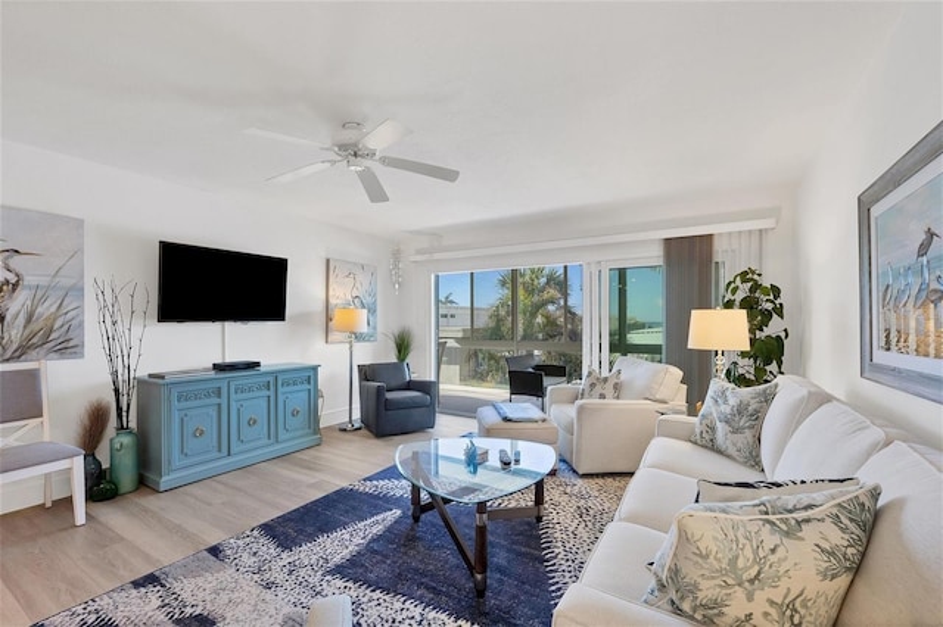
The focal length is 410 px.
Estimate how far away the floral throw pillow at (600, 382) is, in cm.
365.8
